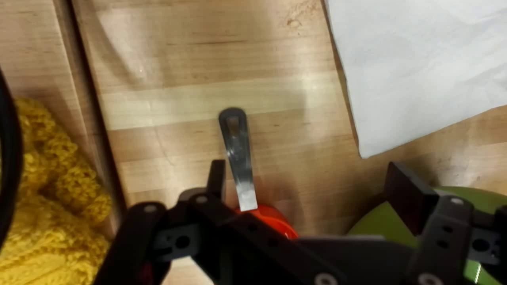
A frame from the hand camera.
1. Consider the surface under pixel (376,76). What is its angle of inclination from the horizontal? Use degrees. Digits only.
1
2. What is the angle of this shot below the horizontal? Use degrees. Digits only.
70
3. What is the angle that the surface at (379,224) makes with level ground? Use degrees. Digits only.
74
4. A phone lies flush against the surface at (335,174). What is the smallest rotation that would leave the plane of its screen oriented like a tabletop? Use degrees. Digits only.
0
